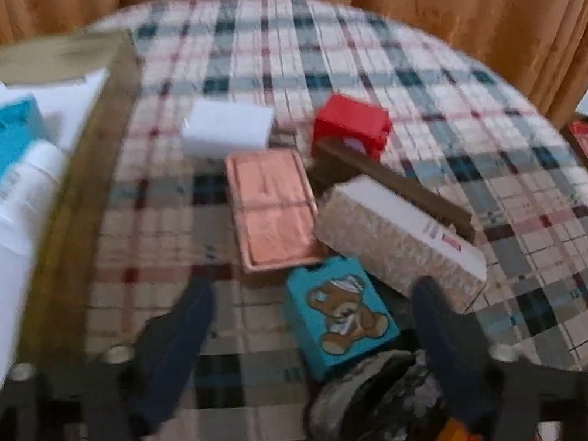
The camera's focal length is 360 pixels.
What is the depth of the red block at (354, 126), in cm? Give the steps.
Actual span ≈ 4.5 cm
Endpoints: (315, 117), (389, 134)
Apparent span = √((389 - 315)² + (134 - 117)²) = 76 px
Distance = focal length × actual span / apparent span = 360 × 4.5 / 76 = 21.3 cm
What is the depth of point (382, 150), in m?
0.213
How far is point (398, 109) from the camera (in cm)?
26.6
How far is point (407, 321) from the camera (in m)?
0.159
